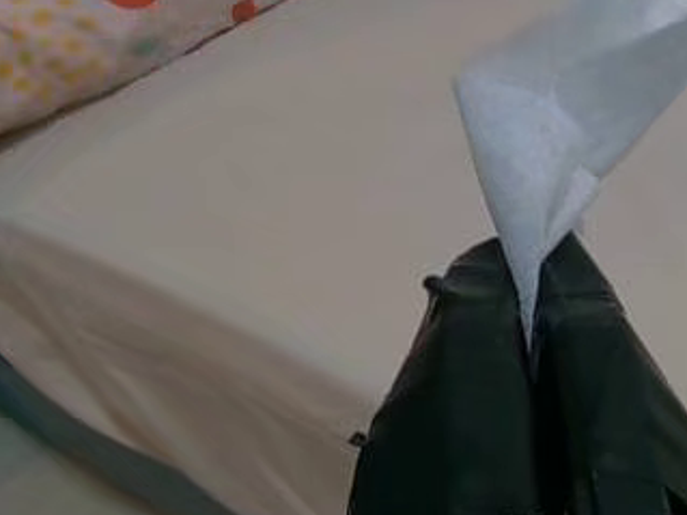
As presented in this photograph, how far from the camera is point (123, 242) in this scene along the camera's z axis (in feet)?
2.13

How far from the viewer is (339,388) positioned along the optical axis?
523 mm

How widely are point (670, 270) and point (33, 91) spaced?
534mm

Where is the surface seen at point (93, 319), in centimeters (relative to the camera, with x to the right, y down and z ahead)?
(-17.9, 4.3, 66.2)

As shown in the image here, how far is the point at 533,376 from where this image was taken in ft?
0.25

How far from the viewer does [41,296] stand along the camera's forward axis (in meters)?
0.70

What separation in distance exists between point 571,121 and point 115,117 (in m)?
0.72

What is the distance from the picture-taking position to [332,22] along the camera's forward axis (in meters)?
0.83

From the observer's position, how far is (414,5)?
0.83 m

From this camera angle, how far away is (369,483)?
0.07m

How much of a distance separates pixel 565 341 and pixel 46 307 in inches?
26.36

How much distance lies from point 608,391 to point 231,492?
63.4 centimetres

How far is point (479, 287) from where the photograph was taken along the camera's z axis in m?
0.09

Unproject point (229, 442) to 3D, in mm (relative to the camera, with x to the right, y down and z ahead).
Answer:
(-77, 125, 629)

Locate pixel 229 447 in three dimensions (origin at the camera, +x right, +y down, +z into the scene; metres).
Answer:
(-0.077, 0.129, 0.633)

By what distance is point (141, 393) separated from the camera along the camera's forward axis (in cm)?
67.6

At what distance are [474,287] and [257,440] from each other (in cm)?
53.2
